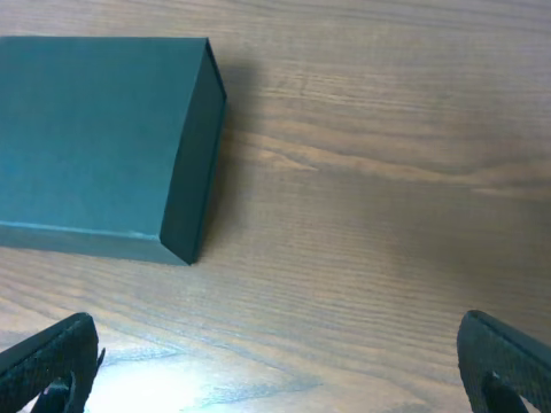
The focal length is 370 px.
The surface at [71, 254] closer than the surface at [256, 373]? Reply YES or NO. NO
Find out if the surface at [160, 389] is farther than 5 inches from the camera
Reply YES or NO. YES
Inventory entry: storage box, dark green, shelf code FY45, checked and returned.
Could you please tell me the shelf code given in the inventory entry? Shelf code FY45
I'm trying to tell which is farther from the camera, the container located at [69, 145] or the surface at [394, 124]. The surface at [394, 124] sits farther back.
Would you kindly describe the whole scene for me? A dark green, box-shaped object sits at the upper left of a brown wooden surface with visible grain. Two dark gripper fingers show at the lower corners, and there is a bright patch of reflected light near the bottom left.
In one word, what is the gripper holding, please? Nothing
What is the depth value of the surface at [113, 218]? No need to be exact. I'd say 10 inches.
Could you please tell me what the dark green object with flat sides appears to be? It appears to be a plain dark green box.
